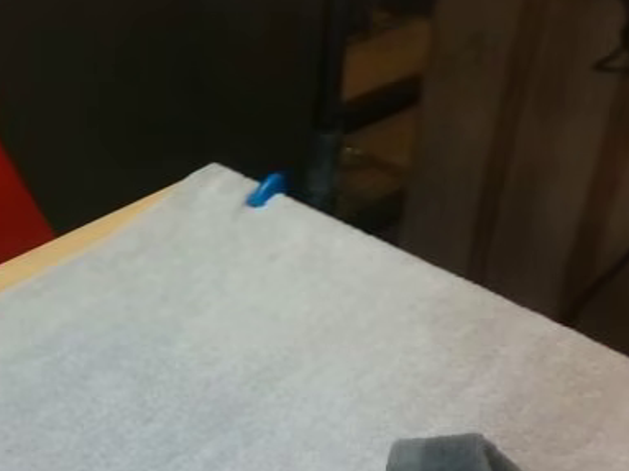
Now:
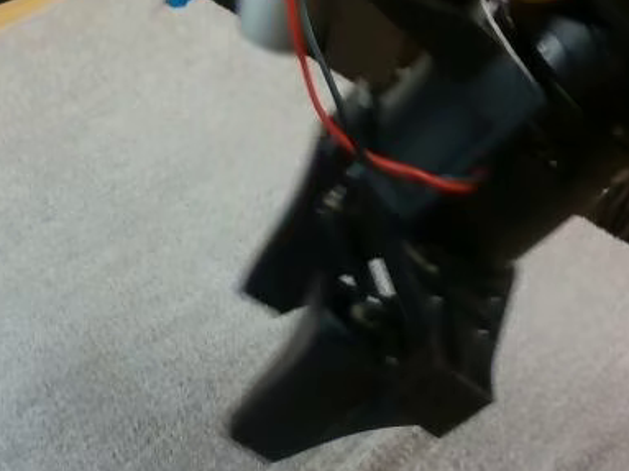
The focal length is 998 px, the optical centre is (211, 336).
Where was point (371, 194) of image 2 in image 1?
moved
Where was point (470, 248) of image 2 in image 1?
moved
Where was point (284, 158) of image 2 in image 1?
[369, 342]
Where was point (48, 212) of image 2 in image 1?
[147, 414]
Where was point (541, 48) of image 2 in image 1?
moved
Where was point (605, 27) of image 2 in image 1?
moved
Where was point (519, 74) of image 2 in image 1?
moved
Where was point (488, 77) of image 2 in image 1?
moved
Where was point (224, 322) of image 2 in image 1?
out of view
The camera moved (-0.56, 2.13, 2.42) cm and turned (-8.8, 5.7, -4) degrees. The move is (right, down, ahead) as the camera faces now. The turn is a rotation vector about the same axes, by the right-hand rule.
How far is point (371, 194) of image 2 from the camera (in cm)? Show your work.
Match in image 1: it moved, so can't triangulate
Depth ≈ 27.5 cm
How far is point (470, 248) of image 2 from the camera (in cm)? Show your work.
Match in image 1: it moved, so can't triangulate
Depth ≈ 27.6 cm
